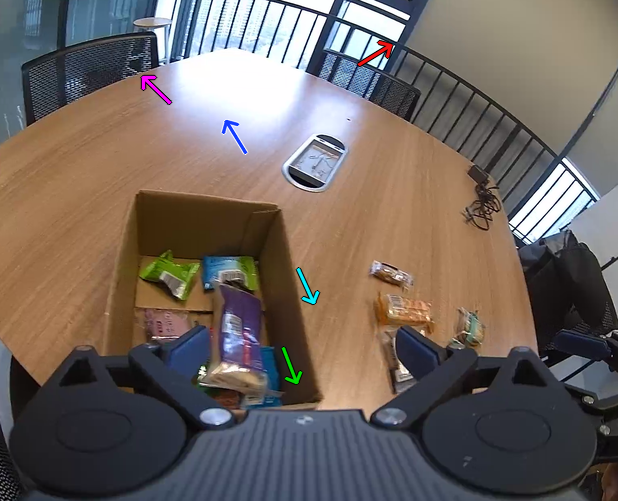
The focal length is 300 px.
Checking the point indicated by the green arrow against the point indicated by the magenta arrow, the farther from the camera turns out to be the point indicated by the magenta arrow.
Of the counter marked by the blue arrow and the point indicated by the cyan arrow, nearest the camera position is the point indicated by the cyan arrow.
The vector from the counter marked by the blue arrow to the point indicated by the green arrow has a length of 22.0 inches.
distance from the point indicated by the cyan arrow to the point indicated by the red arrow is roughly 71.0 inches
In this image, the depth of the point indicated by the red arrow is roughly 58.6 inches.
